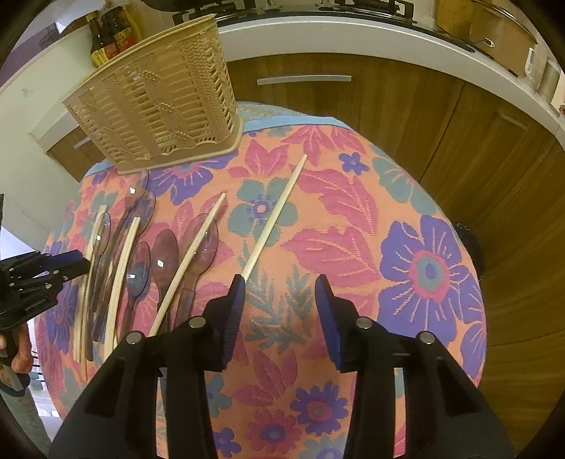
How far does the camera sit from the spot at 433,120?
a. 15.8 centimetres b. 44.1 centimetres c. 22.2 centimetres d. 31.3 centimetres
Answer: d
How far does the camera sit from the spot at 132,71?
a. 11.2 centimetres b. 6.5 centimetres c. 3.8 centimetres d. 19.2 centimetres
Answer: a
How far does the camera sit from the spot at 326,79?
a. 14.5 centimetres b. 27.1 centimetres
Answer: b
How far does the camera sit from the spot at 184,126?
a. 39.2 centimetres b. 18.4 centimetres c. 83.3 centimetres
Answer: b
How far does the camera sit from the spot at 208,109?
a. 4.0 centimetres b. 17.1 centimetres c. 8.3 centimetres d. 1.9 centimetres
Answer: b
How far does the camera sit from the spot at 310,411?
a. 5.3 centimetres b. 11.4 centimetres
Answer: b
